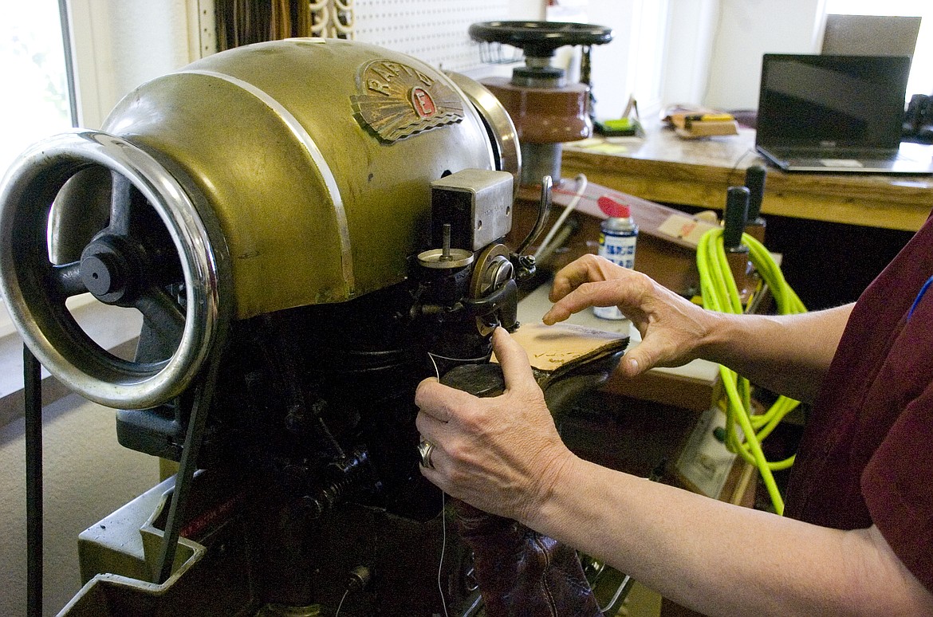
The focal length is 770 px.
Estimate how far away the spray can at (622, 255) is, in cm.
151.5
